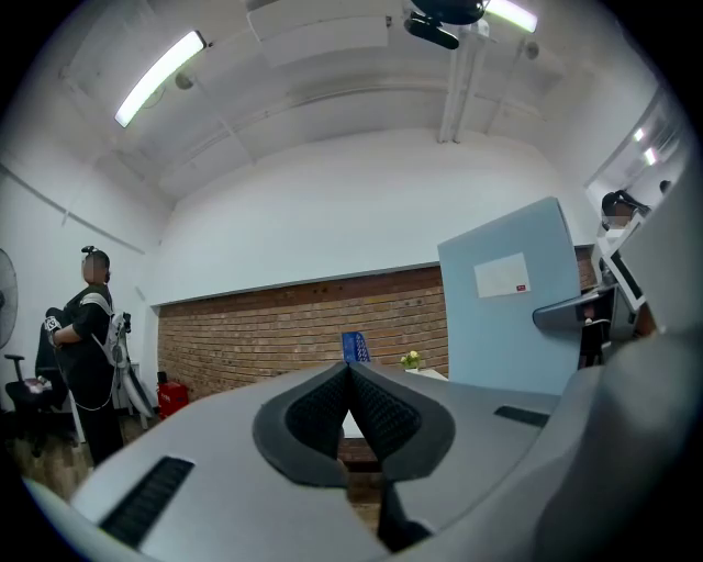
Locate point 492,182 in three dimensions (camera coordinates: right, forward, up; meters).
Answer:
(1.304, 1.112, 0.914)

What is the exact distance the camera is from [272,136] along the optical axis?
139.3cm

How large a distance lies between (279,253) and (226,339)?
89.7 centimetres

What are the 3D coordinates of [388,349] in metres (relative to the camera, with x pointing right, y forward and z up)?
(0.245, 1.030, -0.448)

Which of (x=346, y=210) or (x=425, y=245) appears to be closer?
(x=425, y=245)

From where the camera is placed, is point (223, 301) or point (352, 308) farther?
point (223, 301)

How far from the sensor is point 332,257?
109.7 cm

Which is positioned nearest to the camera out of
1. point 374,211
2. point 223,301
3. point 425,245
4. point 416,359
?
point 416,359

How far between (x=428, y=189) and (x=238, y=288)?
5.545ft

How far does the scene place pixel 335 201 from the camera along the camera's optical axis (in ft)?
4.029

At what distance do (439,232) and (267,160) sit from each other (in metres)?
1.995

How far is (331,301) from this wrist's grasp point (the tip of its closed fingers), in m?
1.074

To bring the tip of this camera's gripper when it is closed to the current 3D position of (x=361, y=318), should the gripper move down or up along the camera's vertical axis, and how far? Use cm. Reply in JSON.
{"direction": "down", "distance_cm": 20.1}

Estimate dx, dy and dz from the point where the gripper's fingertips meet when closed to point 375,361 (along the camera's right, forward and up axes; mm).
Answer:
(150, 908, -473)

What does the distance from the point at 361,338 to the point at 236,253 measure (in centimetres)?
122.8

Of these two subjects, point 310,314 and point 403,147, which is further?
point 403,147

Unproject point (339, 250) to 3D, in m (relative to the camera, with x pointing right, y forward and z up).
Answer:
(-0.074, 1.103, 0.209)

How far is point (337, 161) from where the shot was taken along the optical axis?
1369 millimetres

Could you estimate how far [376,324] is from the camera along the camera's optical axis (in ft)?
3.563

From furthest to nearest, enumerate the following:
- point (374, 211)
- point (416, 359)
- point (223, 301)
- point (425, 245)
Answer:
point (223, 301) → point (374, 211) → point (425, 245) → point (416, 359)

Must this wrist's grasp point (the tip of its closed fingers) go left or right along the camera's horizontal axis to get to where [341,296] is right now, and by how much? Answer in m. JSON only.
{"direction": "left", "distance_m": 0.078}

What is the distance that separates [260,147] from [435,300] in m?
2.398

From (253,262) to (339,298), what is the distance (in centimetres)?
73.5

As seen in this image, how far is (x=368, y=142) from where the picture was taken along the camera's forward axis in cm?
141.2

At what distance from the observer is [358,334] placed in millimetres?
865

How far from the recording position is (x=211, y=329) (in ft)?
4.063

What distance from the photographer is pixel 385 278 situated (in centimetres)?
116.4
